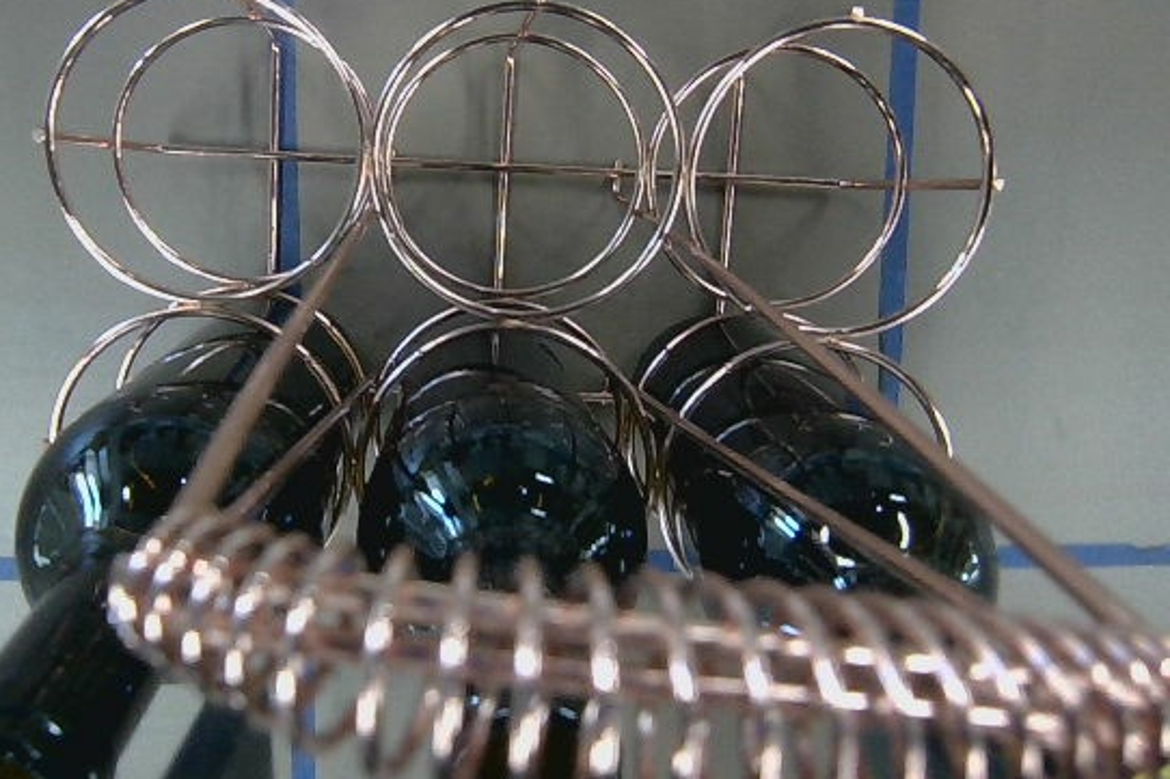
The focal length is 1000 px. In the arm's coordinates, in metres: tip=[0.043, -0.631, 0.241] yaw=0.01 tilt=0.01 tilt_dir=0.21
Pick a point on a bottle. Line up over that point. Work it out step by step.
Bottle: pixel (20, 752)
Spot straight below the gripper: (559, 698)
Gap right in the picture ≈ -0.079 m
Gap up in the picture ≈ 0.002 m
Picture right, in the arm's axes = (cos(yaw), sin(yaw)) = (cos(0.01), sin(0.01)) = (1.000, 0.010)
Picture up, in the arm's axes = (-sin(yaw), cos(yaw)) = (-0.010, 1.000)
Move = gap right * picture right + gap up * picture up = -0.079 * (1.000, 0.010) + 0.002 * (-0.010, 1.000) = (-0.079, 0.001) m
Target = tip + move = (0.043, -0.631) + (-0.079, 0.001) = (-0.036, -0.630) m
Length of the move = sqrt((-0.079)^2 + 0.001^2) = 0.079 m
Already lined up (within 0.02 m)? 0.079 >= 0.02, so no
